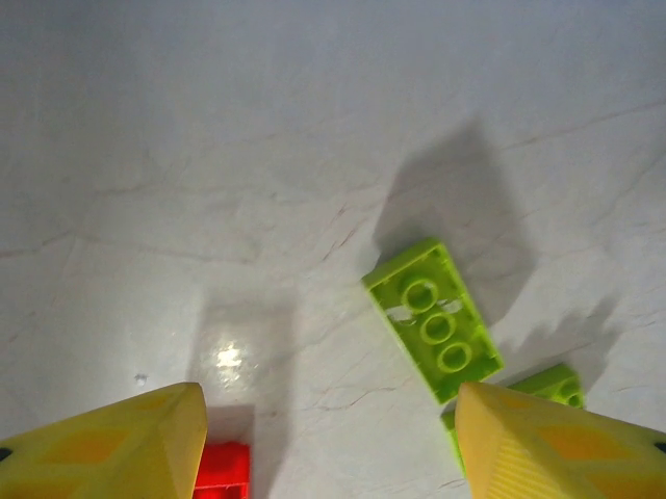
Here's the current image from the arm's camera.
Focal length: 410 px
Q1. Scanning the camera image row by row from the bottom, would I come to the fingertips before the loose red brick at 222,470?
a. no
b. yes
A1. a

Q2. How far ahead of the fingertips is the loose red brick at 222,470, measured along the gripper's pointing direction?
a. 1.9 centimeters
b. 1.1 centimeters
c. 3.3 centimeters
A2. c

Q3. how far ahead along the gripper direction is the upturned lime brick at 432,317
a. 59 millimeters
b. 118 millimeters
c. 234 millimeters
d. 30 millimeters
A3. a

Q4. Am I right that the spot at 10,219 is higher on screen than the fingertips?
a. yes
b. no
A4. a

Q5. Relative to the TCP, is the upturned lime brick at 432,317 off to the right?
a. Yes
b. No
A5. a

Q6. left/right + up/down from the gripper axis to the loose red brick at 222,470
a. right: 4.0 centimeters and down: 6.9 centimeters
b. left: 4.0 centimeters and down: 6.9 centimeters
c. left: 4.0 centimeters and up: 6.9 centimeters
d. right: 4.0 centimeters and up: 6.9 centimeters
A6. b

